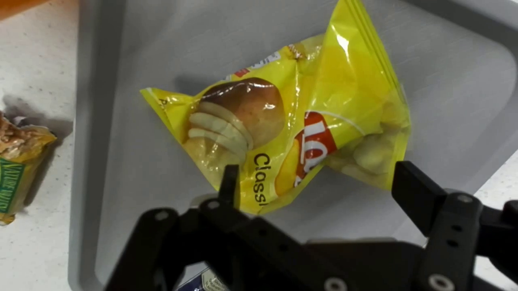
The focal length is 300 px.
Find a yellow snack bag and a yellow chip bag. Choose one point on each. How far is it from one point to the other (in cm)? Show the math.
Yellow snack bag: at (26, 140), depth ≈ 21.5 cm
Yellow chip bag: at (306, 111), depth ≈ 15.5 cm
Difference across the image ≈ 19.5 cm
Depth difference = 21.5 − 15.5 = 6.0 cm
Distance = √(difference across the image² + depth difference²) = √(19.5² + 6.0²) = 20.4 cm
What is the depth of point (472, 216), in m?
0.097
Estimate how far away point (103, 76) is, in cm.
19.9
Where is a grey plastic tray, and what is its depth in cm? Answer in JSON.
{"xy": [168, 43], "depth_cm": 19.4}
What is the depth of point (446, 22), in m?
0.184
